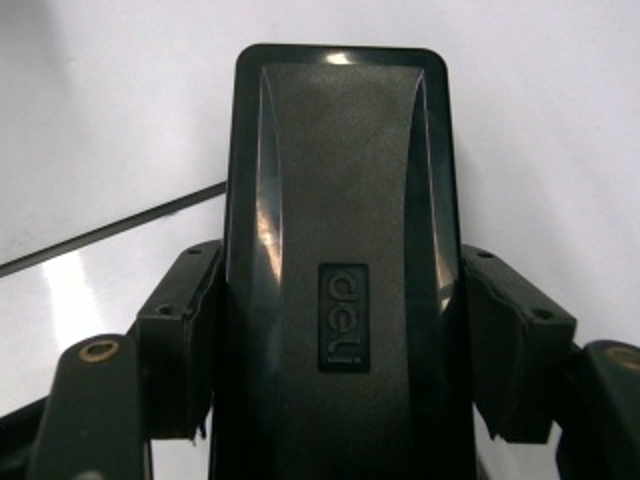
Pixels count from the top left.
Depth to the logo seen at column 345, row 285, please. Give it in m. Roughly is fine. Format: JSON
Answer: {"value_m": 0.08}
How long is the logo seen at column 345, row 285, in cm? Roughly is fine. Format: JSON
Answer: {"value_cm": 2}
